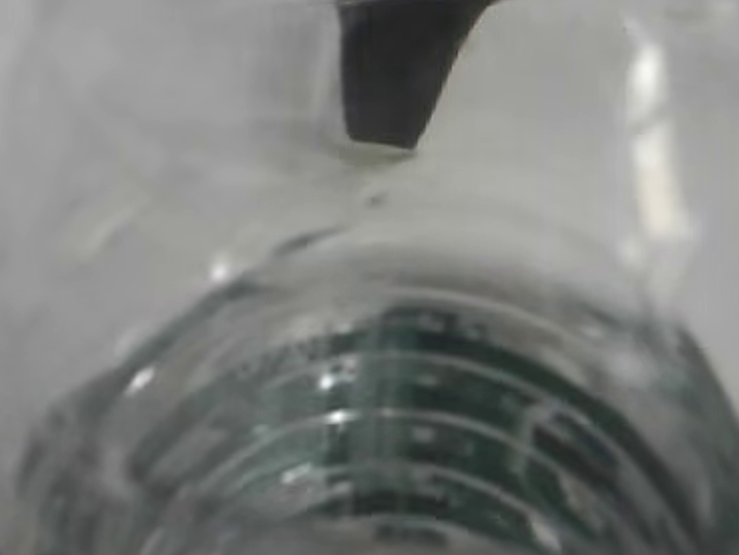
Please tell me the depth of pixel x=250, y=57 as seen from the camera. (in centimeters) I'd estimate 35.0 cm.
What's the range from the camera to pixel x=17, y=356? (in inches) Looks like 8.5 in.
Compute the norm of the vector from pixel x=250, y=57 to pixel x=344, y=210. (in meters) About 0.103 m apart.
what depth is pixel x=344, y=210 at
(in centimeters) Pixel x=344, y=210 sits about 27.4 cm away.
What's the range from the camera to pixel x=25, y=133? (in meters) I'd say 0.296 m.
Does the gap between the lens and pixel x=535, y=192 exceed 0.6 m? Nope.
